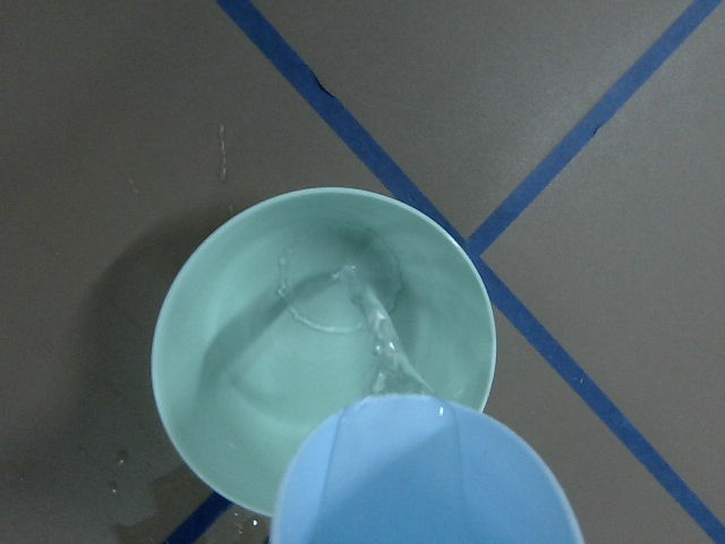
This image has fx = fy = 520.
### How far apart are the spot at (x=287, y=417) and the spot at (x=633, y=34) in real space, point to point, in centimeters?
~22.7 centimeters

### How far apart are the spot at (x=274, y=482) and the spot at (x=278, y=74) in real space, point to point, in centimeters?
~15.9 centimeters

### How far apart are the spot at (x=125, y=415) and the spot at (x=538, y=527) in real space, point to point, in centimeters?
~16.2 centimeters

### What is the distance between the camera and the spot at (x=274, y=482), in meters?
~0.199 meters

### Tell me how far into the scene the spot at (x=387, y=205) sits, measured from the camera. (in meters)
~0.183 meters

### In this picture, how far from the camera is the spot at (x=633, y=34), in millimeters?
~232 millimeters

